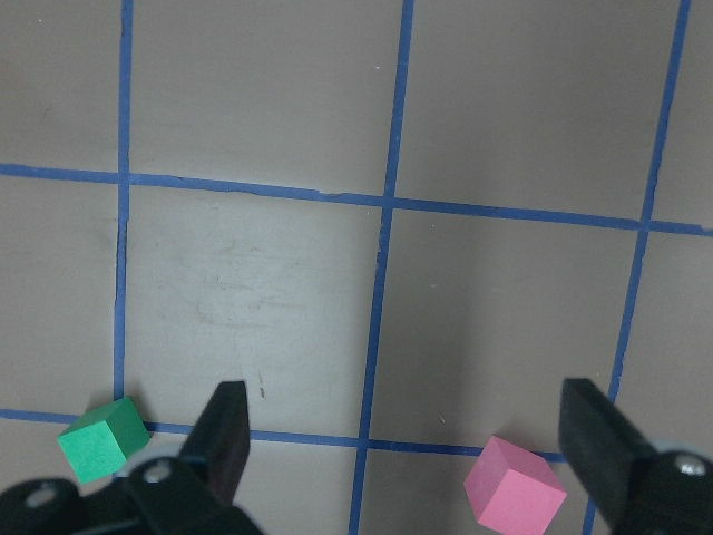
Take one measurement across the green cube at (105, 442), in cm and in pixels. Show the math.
Physical size ≈ 5.9 cm
Opposite edges: (90, 412), (118, 468)
Apparent size = √((118 − 90)² + (468 − 412)²) = 63 px
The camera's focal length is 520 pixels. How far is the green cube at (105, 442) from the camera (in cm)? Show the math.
Depth = focal length × physical size ÷ apparent size = 520 × 5.9 ÷ 63 = 48.7 cm
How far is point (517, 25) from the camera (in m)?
0.45
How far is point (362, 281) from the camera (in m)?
0.48
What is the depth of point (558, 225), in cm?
47.9
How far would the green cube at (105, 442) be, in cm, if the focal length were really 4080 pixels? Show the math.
Depth = focal length × physical size ÷ apparent size = 4080 × 5.9 ÷ 63 = 382.1 cm
